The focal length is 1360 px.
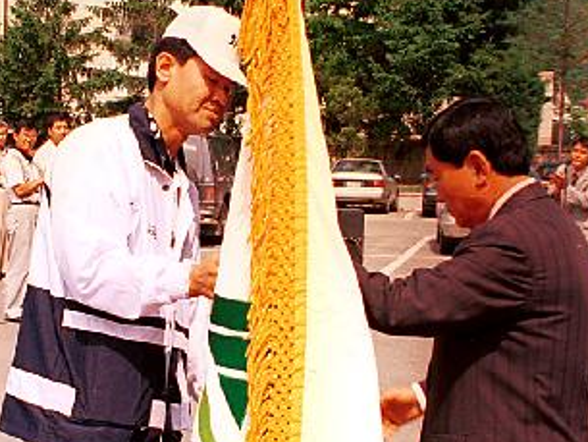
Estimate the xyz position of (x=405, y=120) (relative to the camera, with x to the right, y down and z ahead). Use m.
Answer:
(4.05, -3.64, 49.75)

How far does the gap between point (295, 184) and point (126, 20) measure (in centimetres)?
4356

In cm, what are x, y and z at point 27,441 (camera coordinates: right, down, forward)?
(-72, 59, 362)

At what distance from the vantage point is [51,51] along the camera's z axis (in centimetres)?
4313

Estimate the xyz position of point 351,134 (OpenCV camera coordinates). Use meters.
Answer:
(2.07, -3.12, 49.09)

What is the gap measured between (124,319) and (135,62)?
4189 centimetres

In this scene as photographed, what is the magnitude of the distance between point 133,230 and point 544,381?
1.14m

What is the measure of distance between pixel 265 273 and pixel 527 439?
2.61ft

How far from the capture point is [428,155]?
3.36 m

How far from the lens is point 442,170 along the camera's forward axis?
3363 millimetres

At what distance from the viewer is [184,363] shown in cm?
382

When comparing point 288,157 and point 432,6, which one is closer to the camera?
point 288,157

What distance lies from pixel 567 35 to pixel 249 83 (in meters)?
48.3

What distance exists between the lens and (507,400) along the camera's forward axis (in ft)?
10.7

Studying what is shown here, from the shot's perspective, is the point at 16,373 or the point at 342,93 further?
the point at 342,93

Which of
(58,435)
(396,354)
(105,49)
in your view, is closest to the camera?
(58,435)

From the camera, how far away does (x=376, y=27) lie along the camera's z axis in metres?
47.8

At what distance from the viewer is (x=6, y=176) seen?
13900mm

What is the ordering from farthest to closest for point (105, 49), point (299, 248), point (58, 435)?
1. point (105, 49)
2. point (58, 435)
3. point (299, 248)

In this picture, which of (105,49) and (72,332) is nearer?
(72,332)

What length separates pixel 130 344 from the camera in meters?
3.64

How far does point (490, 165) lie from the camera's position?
3311 millimetres

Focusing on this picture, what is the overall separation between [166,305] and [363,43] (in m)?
45.5
